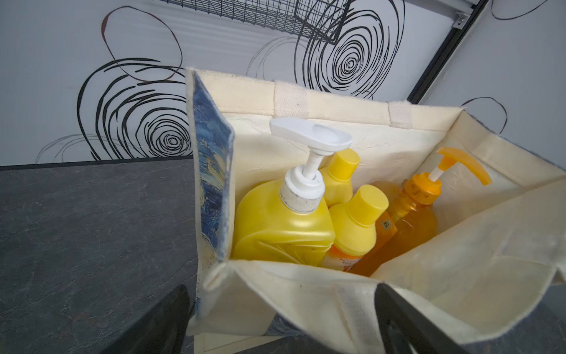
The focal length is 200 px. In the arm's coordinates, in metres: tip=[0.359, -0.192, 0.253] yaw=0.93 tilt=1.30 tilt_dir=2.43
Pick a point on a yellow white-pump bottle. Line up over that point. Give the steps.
Yellow white-pump bottle: pixel (284, 230)
Spot straight below the gripper: below the image
Gap right in the image ~ 0.011 m
Gap up in the image ~ 0.057 m
Image right, in the arm's axes = (cos(yaw), sin(yaw)) = (cos(0.93), sin(0.93)) = (0.598, 0.802)
Image up, in the arm's axes = (-sin(yaw), cos(yaw)) = (-0.802, 0.598)
Move = gap right * image right + gap up * image up = 0.011 * (0.598, 0.802) + 0.057 * (-0.802, 0.598) = (-0.039, 0.043) m
Goal = tip + move = (0.359, -0.192) + (-0.039, 0.043) = (0.320, -0.149) m
Length of the move = sqrt((-0.039)**2 + 0.043**2) = 0.058 m
Lined up before the move (within 0.02 m)? 0.058 >= 0.02, so no
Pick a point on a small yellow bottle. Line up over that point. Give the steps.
Small yellow bottle: pixel (337, 173)
Spot straight below the gripper: below the image
Gap right in the image ~ 0.069 m
Gap up in the image ~ 0.126 m
Image right, in the arm's axes = (cos(yaw), sin(yaw)) = (cos(0.93), sin(0.93)) = (0.598, 0.802)
Image up, in the arm's axes = (-sin(yaw), cos(yaw)) = (-0.802, 0.598)
Move = gap right * image right + gap up * image up = 0.069 * (0.598, 0.802) + 0.126 * (-0.802, 0.598) = (-0.060, 0.131) m
Goal = tip + move = (0.359, -0.192) + (-0.060, 0.131) = (0.299, -0.061) m
Length of the move = sqrt((-0.060)**2 + 0.131**2) = 0.144 m
Lined up before the move (within 0.02 m)? 0.144 >= 0.02, so no
